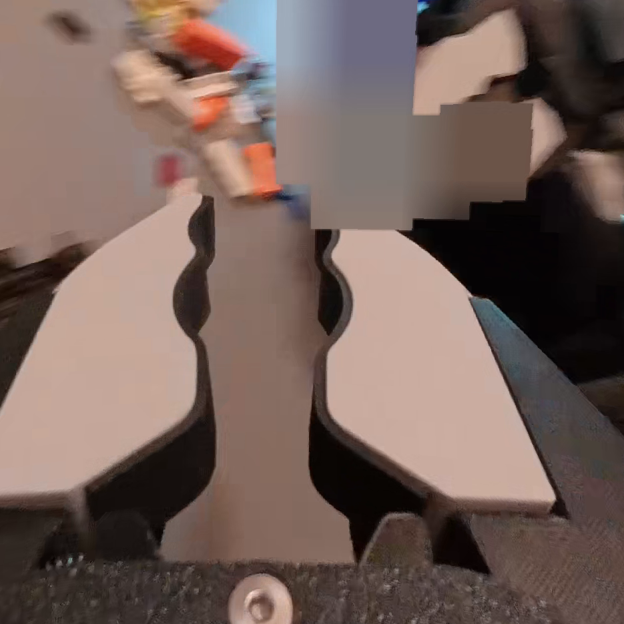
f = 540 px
**Looking at this photo, what's the depth of point 145,388 in centimetres?**
approx. 7.6 cm

**Tell me how far into the scene point 610,142 sits, measured from the camera. I need it in centimetres.**
approx. 35.2 cm

**Depth ordering question: point 172,251 in front of point 370,424 relative to the camera? (Y/N)**
N

**More than 20 cm between the camera and point 362,316? (Y/N)**
N

**Estimate the distance from the camera to point 111,301. I need it in centimetres.**
approx. 8.9 cm

